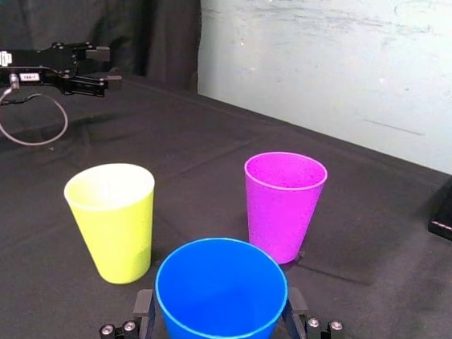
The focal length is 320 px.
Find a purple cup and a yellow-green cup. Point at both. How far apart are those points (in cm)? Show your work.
Purple cup: at (269, 172), depth ≈ 28.2 cm
Yellow-green cup: at (110, 197), depth ≈ 26.0 cm
Offset across the image ≈ 13.7 cm
Depth offset = 28.2 - 26.0 = 2.2 cm
Distance = sqrt(offset across the image^2 + depth offset^2) = sqrt(13.7^2 + 2.2^2) = 13.9 cm
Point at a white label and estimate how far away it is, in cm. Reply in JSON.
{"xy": [31, 76], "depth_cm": 38.7}
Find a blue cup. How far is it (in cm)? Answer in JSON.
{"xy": [222, 291], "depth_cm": 19.4}
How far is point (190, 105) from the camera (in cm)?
63.5
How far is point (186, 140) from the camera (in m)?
0.492
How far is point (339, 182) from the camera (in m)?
0.389
